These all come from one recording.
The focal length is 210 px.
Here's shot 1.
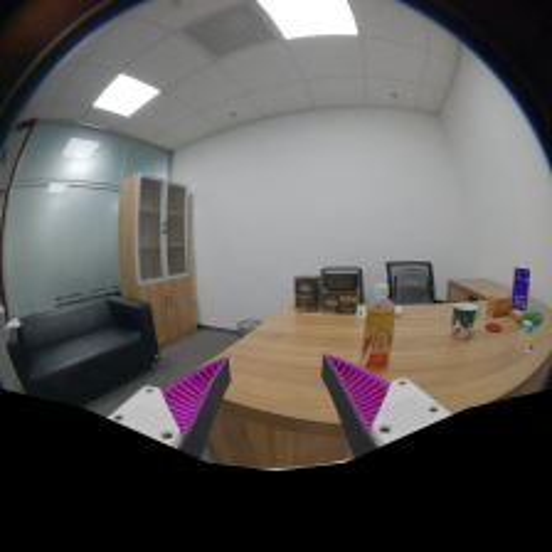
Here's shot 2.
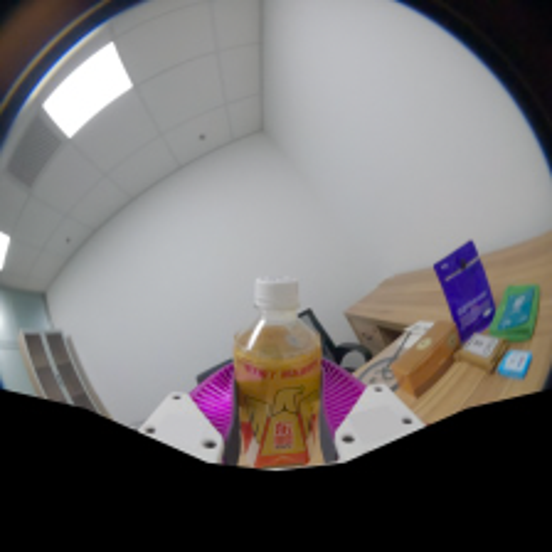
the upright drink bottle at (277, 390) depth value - 0.10 meters.
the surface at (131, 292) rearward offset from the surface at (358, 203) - 0.28 meters.
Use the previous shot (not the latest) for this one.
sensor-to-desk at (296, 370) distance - 0.44 meters.
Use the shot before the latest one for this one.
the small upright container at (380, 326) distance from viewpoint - 0.40 meters.
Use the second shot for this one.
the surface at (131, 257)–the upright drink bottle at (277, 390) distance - 2.03 meters.
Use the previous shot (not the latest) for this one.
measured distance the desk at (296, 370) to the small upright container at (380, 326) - 0.20 meters.
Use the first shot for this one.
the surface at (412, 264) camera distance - 1.49 meters.
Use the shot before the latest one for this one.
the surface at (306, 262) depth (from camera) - 2.07 meters.
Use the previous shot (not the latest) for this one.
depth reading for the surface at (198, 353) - 1.96 meters.
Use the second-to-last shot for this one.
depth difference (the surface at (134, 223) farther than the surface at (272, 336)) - 0.99 meters.
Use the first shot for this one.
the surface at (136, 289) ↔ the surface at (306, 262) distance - 1.68 meters.
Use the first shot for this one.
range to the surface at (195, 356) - 1.90 meters.
